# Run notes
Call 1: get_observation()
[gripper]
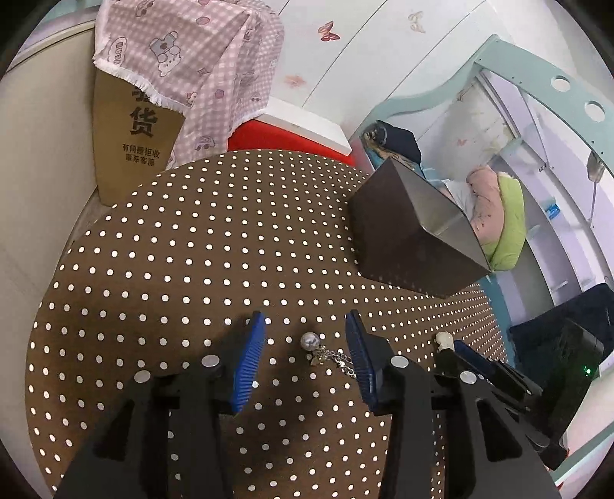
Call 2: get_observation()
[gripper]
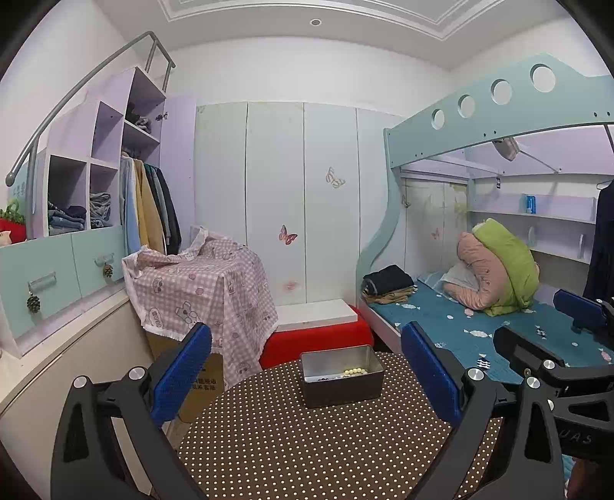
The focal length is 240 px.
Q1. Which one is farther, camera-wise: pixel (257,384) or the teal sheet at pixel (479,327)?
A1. The teal sheet at pixel (479,327).

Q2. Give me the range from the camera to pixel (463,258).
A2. 143.2 cm.

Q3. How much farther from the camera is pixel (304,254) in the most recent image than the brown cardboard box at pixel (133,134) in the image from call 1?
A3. 114.6 cm.

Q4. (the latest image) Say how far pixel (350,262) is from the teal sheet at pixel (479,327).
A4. 102.1 cm.

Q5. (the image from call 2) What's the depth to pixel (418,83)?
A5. 158.1 cm.

